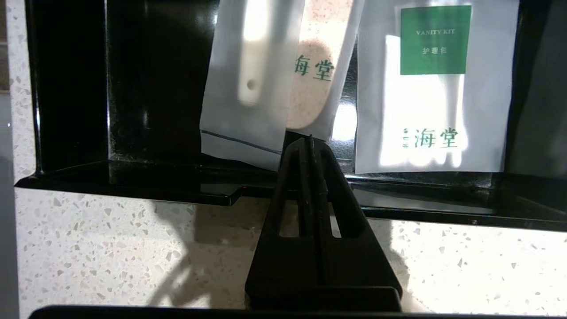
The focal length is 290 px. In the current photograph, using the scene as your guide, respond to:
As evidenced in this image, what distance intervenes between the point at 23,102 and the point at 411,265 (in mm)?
240

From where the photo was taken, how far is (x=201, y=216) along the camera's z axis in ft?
0.54

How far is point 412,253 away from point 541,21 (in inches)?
4.87

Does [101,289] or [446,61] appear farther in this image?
[101,289]

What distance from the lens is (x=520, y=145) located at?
0.13m

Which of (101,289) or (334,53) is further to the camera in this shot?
(101,289)

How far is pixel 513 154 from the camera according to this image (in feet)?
0.43

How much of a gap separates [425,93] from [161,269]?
0.558ft

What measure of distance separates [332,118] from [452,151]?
57 mm

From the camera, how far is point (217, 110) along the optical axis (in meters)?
0.14

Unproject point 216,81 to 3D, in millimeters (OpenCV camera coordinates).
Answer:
(-32, -39, 138)

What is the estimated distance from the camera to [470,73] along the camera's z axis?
0.413 ft

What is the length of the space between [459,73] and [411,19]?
0.03 meters

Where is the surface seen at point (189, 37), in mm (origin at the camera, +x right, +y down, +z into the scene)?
(-47, -62, 143)

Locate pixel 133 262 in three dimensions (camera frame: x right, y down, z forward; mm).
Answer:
(-90, 59, 172)

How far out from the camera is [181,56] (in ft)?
0.47

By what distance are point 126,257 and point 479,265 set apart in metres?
0.20

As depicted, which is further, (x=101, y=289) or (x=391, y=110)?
(x=101, y=289)

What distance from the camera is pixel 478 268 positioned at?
0.16m

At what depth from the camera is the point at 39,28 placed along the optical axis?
0.12m

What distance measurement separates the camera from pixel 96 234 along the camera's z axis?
17.1 cm
